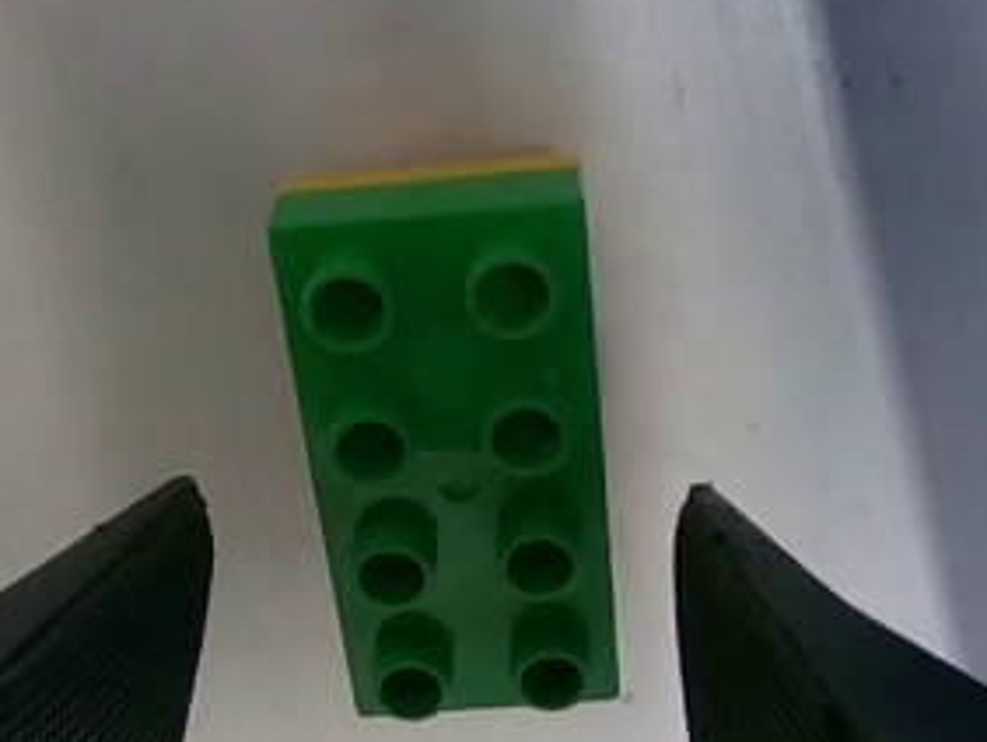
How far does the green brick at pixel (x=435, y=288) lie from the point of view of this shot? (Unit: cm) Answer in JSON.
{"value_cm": 13.7}

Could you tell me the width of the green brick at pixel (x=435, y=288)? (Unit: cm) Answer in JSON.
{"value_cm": 3.1}

